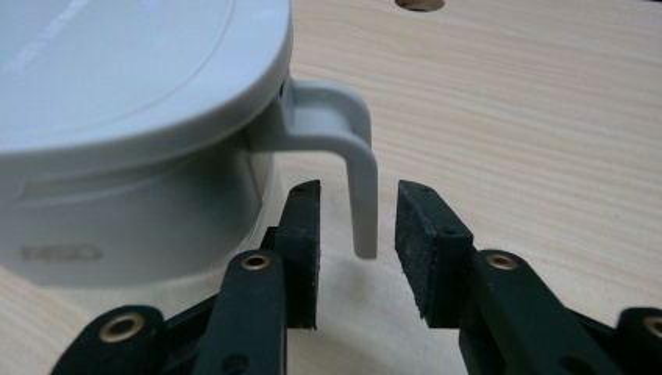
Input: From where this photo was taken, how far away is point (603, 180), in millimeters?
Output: 190
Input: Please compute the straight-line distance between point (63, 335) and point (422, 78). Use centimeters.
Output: 25.9
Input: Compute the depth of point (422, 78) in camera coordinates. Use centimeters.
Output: 25.5
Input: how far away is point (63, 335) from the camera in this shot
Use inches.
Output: 5.7
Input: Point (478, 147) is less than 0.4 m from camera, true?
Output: yes
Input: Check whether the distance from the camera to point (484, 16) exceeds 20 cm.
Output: yes
